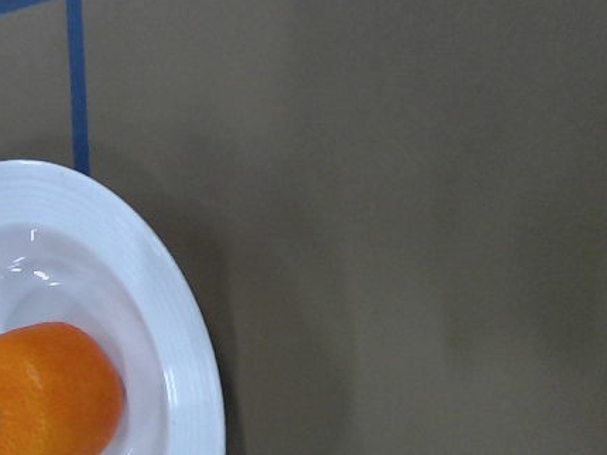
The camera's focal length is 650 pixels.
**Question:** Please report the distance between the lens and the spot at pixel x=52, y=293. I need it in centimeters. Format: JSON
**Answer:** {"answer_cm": 31.8}

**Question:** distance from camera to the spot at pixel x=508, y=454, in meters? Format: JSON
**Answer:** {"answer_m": 0.243}

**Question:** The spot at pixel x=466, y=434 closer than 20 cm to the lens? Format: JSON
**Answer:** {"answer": false}

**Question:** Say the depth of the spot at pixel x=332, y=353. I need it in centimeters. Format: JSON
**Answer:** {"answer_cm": 26.9}

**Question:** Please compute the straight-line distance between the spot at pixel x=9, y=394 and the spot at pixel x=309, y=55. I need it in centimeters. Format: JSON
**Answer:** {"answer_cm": 18.7}

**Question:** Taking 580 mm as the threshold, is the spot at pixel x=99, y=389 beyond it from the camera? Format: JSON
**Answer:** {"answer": false}

